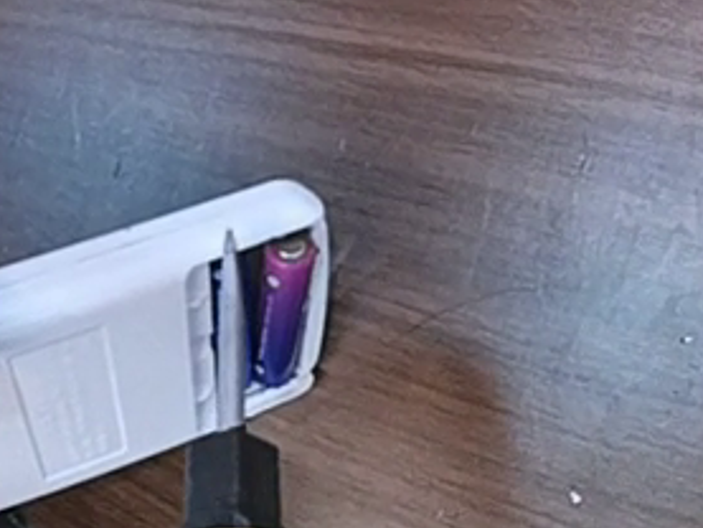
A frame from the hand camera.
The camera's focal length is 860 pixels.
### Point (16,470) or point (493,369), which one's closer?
point (16,470)

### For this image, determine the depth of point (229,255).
15.6 centimeters

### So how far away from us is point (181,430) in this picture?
17.5 centimeters

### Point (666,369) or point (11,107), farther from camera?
point (11,107)

